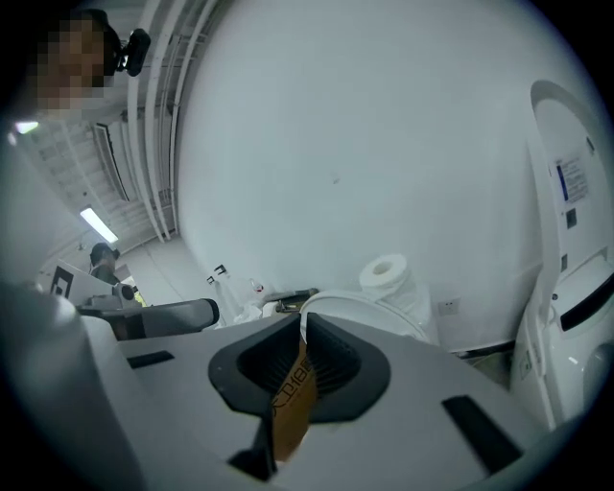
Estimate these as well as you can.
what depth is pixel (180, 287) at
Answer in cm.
251.0 cm
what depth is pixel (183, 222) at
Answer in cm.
210.8 cm
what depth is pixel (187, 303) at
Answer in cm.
8.7 cm
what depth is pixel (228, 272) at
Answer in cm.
157.0 cm
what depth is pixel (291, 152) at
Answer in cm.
50.8 cm
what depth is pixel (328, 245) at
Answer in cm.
60.5 cm
